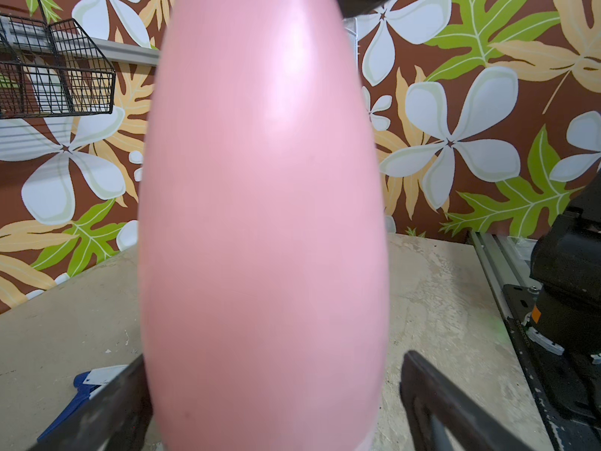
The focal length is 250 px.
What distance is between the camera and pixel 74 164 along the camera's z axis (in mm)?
466

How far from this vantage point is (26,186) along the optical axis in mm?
403

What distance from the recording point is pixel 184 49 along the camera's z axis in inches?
2.05

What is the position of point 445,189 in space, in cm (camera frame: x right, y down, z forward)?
(32.5, -7.6, 60.2)

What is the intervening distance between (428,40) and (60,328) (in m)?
0.784

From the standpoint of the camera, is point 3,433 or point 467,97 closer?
point 3,433

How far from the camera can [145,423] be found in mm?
75

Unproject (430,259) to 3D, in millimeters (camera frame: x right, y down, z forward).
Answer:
(251, 62, 517)

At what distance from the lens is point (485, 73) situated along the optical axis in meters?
0.496

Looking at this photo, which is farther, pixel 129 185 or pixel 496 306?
pixel 129 185

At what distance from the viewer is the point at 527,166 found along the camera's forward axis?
53.0 cm

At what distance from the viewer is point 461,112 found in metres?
0.534

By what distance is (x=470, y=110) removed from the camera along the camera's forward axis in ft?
1.731

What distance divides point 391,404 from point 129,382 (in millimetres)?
280

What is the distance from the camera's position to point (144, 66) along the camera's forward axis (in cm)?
57.1

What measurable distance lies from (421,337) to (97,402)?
1.213 feet

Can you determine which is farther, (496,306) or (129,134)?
(129,134)

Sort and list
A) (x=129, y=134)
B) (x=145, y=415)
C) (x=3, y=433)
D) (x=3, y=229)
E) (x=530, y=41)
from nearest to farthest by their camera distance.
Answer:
(x=145, y=415) → (x=3, y=433) → (x=3, y=229) → (x=530, y=41) → (x=129, y=134)

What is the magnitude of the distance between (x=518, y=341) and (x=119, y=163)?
771mm

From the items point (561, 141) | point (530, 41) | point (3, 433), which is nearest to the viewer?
point (3, 433)

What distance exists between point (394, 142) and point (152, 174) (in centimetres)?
62.2

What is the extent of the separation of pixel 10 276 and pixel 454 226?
89.9 cm

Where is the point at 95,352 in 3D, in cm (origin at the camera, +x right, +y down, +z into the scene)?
(-27.1, 15.6, 31.1)
